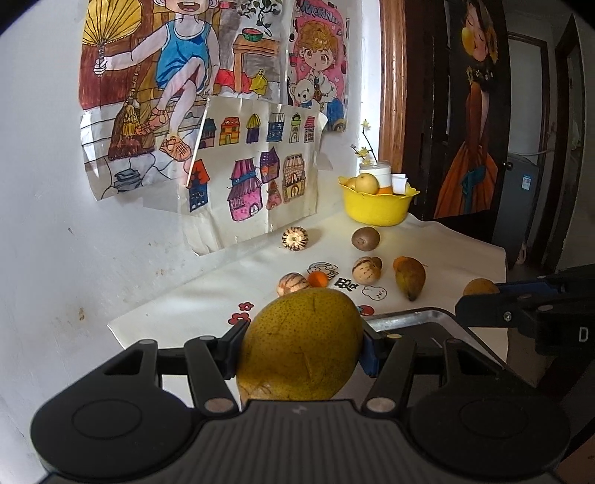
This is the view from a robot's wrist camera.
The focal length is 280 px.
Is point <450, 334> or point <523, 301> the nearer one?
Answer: Point <523, 301>
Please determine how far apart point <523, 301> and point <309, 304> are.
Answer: Approximately 10.7 centimeters
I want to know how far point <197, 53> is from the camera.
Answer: Approximately 30.8 centimeters
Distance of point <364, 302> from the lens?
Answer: Approximately 41.5 centimeters
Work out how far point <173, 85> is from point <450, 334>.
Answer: Approximately 53.2 centimeters
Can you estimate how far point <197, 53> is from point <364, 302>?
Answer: Approximately 46.5 centimeters
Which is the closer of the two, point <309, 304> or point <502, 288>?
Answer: Point <309, 304>
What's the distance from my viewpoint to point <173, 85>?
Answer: Approximately 30.7 centimeters
